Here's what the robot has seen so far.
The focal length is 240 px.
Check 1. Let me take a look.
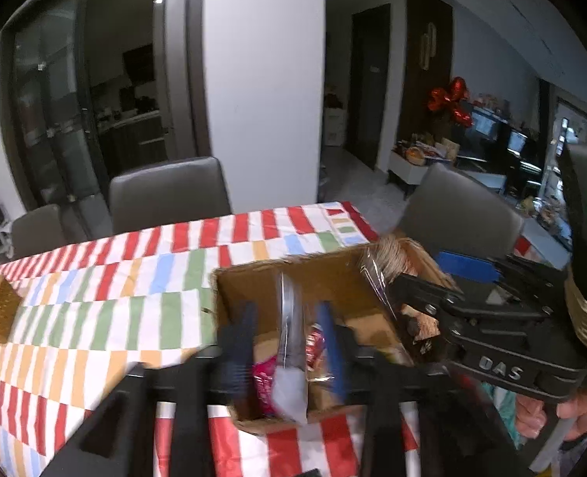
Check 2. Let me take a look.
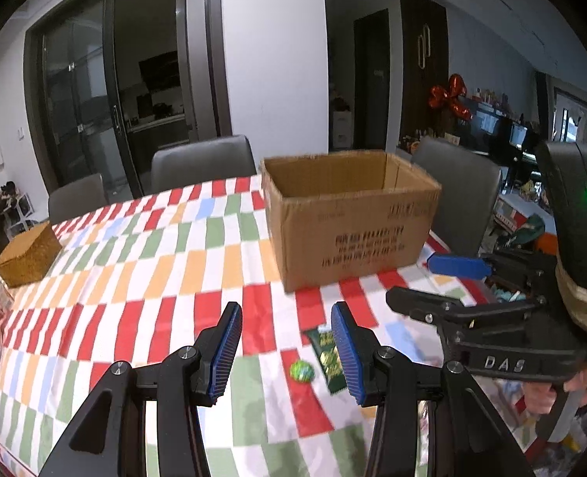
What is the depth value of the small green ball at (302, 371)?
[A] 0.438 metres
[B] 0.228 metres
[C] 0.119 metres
[B]
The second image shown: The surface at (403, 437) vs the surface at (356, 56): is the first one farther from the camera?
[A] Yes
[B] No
[B]
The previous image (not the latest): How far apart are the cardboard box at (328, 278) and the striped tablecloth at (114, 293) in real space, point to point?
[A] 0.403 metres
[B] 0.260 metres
[A]
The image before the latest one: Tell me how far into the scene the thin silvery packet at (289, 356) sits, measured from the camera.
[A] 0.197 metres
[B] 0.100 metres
[B]
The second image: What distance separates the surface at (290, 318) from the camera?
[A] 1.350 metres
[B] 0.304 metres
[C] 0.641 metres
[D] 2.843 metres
[B]
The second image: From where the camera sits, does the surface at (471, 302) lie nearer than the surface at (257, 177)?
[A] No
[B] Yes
[B]
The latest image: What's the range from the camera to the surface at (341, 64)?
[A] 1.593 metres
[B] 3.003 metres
[B]
